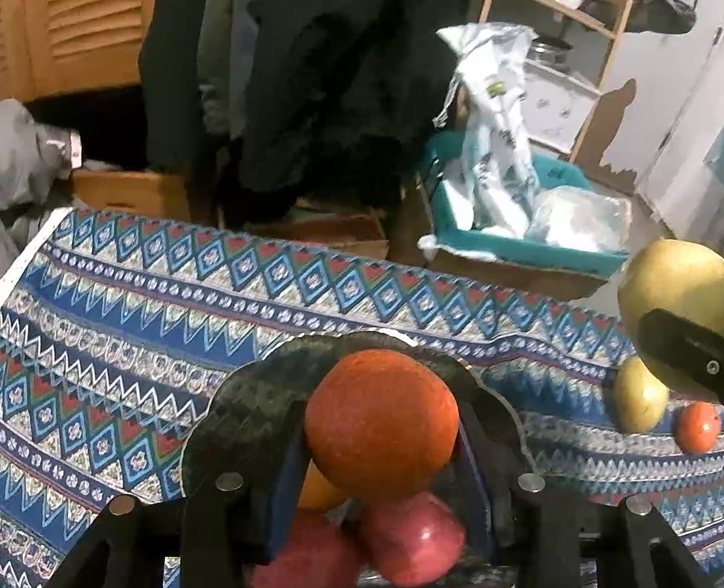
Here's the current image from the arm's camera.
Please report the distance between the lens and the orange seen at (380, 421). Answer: It's about 9.0 cm away.
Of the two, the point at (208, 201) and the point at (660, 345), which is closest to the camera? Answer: Pretty sure it's the point at (660, 345).
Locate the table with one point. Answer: (104, 317)
